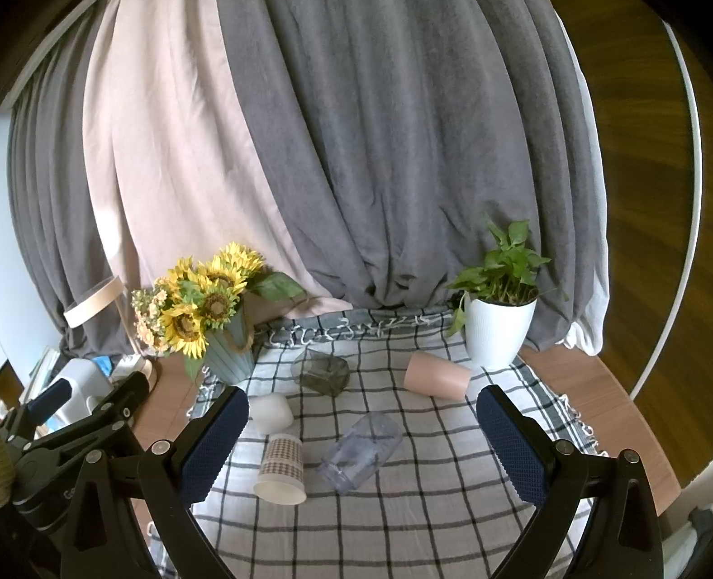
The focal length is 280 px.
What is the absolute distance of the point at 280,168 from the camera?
1.612 ft

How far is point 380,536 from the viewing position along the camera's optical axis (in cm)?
24.5

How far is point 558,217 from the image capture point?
39.1 centimetres

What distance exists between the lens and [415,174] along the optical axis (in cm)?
45.0

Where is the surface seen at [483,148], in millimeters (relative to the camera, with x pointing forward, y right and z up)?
(418, 224, 257)

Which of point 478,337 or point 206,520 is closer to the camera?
point 206,520

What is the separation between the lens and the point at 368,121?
17.67 inches

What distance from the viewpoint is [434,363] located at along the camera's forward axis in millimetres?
438

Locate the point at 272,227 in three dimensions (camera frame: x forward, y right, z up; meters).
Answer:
(0.593, -0.188, 0.140)

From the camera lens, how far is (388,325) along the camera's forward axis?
63.2 centimetres

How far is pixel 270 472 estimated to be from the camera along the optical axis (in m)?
0.285

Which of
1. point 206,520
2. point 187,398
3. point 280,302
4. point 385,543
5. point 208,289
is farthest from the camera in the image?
point 280,302

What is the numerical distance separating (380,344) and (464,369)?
0.218 meters

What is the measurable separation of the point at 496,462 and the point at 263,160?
698 mm

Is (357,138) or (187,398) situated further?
(187,398)

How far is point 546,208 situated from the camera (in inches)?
16.21

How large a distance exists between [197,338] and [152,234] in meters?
0.301

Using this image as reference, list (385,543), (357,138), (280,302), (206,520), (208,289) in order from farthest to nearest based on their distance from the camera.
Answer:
(280,302)
(357,138)
(208,289)
(206,520)
(385,543)

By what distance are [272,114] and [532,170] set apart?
48.7 centimetres

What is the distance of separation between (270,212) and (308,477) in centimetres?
53.2

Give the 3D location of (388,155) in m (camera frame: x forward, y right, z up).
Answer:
(0.480, 0.059, 0.253)

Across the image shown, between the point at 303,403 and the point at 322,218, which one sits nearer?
the point at 303,403

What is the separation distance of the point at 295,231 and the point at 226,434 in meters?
0.580
